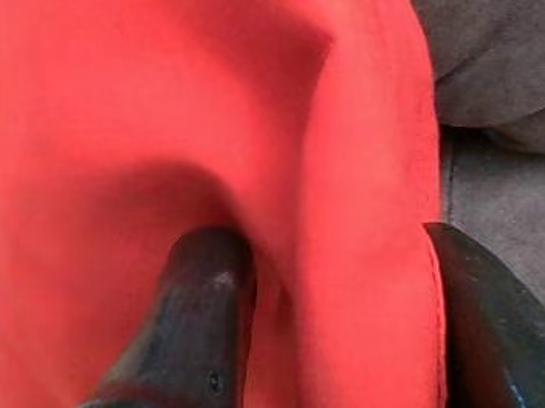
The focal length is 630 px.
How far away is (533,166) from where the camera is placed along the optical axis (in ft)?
0.67

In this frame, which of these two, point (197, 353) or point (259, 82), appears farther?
point (259, 82)

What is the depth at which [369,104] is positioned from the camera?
78 mm

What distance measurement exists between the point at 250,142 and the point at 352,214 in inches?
0.85

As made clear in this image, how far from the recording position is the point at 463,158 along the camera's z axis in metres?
0.21

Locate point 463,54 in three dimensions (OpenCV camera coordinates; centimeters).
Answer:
(5.0, -3.9, 16.9)

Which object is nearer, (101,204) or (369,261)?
(369,261)

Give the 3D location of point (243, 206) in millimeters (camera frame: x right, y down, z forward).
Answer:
(-4, 0, 85)

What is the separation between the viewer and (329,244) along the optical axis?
7.2 centimetres

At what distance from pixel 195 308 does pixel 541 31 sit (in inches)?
5.20

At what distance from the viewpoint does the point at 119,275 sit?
11.0cm

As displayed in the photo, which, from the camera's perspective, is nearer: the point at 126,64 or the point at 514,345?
the point at 514,345

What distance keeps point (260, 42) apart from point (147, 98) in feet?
0.07

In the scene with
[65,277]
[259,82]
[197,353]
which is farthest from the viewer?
[65,277]

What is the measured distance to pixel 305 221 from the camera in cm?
7.5

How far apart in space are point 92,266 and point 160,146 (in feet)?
0.11

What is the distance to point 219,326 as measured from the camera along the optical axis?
0.07 meters

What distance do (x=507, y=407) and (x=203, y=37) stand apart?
0.210 feet

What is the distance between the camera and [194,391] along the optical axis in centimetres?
6.0

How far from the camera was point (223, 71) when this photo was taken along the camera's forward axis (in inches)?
3.63

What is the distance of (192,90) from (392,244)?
1.56 inches

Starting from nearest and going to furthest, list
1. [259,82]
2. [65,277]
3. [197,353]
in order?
[197,353] → [259,82] → [65,277]

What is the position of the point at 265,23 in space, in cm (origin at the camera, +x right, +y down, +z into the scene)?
(-0.1, -2.5, 8.6)
